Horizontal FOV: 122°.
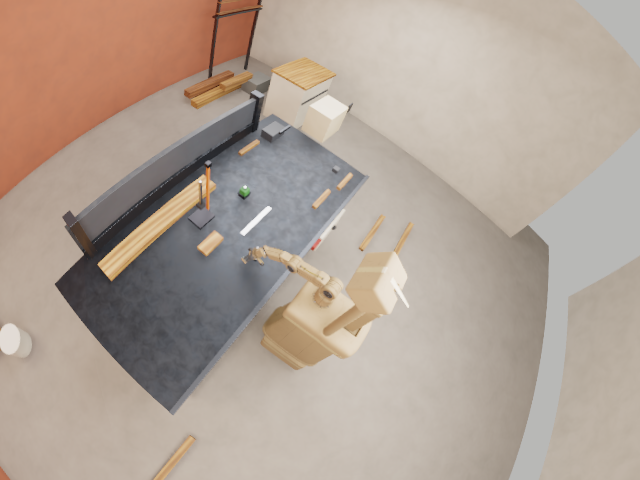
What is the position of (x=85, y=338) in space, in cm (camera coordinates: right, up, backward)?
(-196.0, -82.3, -188.8)

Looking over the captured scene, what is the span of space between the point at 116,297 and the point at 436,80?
13.553 feet

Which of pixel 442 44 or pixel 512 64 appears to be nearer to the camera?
pixel 512 64

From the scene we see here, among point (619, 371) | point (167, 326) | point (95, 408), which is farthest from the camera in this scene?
point (619, 371)

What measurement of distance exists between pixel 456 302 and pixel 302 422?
2199mm

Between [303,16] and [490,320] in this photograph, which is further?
[303,16]

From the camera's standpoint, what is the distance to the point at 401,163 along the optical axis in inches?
165.39

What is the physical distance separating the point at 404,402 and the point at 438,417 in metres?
0.450

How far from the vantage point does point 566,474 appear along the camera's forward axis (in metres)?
1.968

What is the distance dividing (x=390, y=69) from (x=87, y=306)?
424.6 centimetres

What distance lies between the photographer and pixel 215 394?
81.37 inches

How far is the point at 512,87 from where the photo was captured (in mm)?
2861

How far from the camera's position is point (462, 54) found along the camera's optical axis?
295.5cm

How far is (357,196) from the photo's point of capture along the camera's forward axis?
3.574 m

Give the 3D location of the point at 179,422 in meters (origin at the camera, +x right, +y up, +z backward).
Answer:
(-1.087, -1.412, -1.857)

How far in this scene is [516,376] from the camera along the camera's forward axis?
2.978 meters

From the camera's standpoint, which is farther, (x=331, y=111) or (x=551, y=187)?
(x=551, y=187)

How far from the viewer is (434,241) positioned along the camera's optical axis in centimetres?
361.5

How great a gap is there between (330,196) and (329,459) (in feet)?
7.117

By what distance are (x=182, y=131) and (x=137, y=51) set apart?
1257 millimetres

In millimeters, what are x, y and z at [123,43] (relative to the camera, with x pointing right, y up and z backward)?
(-2283, 2283, -2444)

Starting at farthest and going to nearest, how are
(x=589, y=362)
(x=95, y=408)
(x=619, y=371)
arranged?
(x=589, y=362), (x=619, y=371), (x=95, y=408)

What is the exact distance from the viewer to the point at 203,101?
352.8 cm
